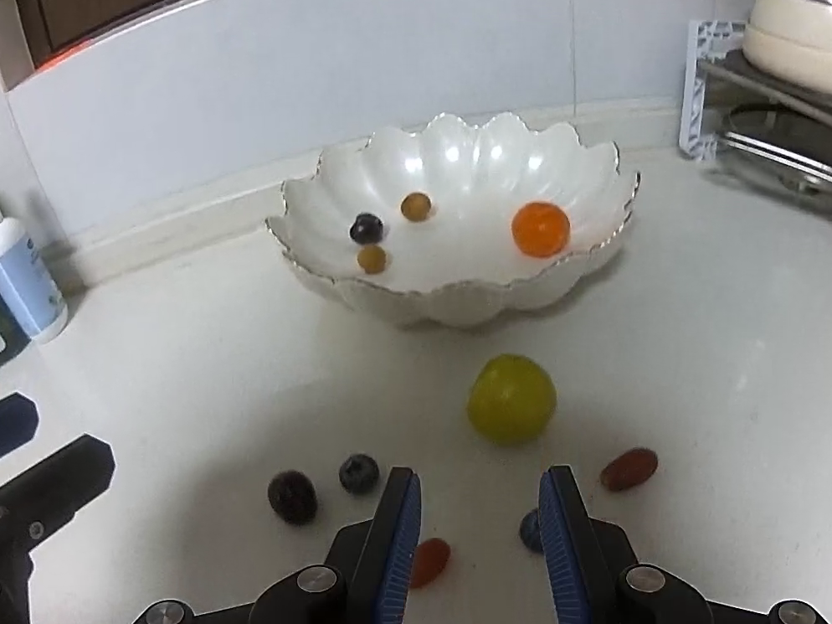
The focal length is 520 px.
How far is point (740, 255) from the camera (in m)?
0.40
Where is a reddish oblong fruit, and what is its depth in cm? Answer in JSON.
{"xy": [628, 469], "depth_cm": 25.2}
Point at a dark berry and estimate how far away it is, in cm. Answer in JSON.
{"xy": [365, 229], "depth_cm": 42.2}
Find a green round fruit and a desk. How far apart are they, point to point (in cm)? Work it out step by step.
Green round fruit: at (511, 399), depth ≈ 26.2 cm
Desk: at (764, 403), depth ≈ 28.9 cm
Difference in the image plane ≈ 16.3 cm
Depth difference = 28.9 - 26.2 = 2.7 cm
Distance = √(difference in the image plane² + depth difference²) = √(16.3² + 2.7²) = 16.5 cm
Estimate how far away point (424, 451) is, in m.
0.29
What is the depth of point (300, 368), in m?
0.34
